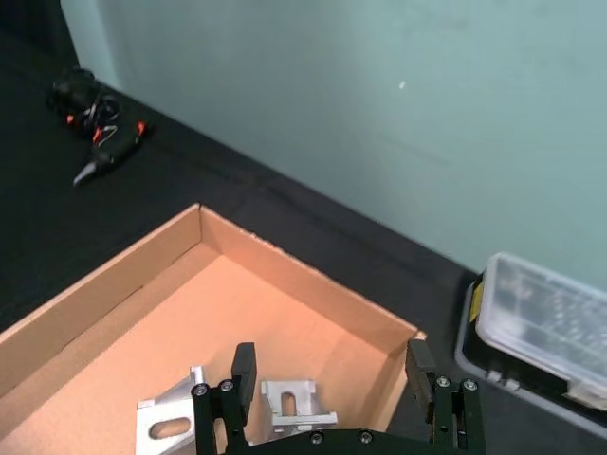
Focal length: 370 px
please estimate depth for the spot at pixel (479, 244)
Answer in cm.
The spot at pixel (479, 244) sits about 63.5 centimetres away.

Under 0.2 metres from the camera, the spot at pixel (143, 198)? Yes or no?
No.

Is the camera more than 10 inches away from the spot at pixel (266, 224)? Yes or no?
Yes.

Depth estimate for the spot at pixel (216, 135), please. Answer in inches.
33.6 inches.

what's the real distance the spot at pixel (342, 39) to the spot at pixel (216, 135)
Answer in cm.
Straight line: 38.9 centimetres.

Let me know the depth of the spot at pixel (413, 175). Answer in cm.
Roughly 63.4 centimetres.

